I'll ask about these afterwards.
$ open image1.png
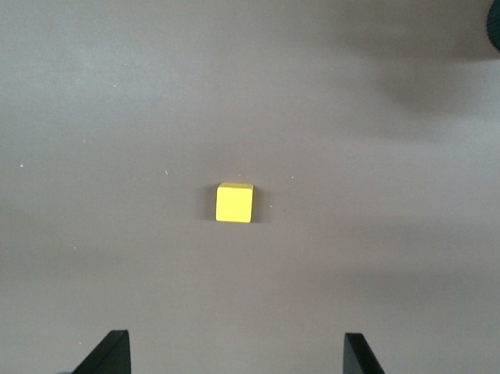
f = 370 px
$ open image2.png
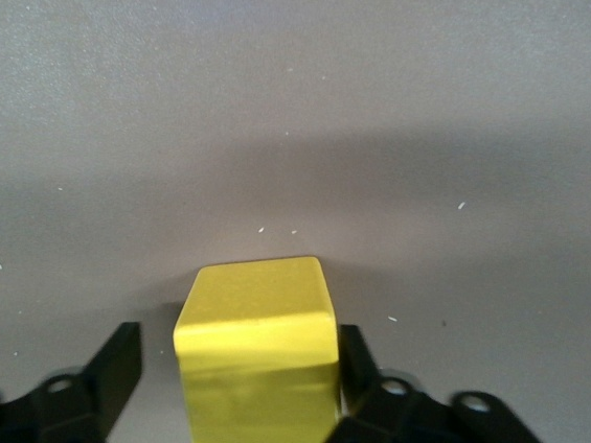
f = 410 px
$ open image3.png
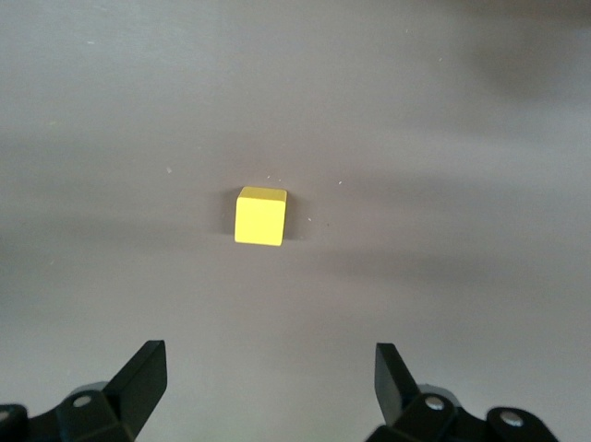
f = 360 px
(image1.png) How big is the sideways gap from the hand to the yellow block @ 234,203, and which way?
Left 2.8cm.
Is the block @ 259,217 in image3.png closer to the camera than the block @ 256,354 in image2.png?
Nope.
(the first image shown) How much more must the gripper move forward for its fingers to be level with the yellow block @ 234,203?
36.0cm.
